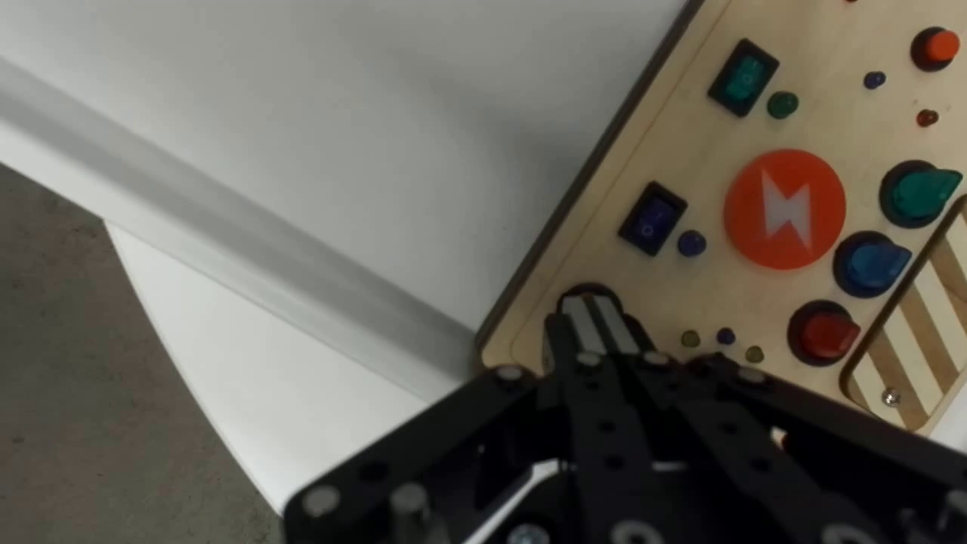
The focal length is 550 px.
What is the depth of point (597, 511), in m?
0.08
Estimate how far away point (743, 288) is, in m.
0.18
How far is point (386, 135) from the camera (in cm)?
20.5
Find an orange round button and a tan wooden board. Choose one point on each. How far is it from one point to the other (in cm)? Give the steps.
Orange round button: at (787, 195), depth ≈ 18.1 cm
Tan wooden board: at (683, 146), depth ≈ 18.1 cm
Difference across the image ≈ 3.8 cm
Depth difference = 18.1 - 18.1 = 0.0 cm
Distance = √(difference across the image² + depth difference²) = √(3.8² + 0.0²) = 3.8 cm
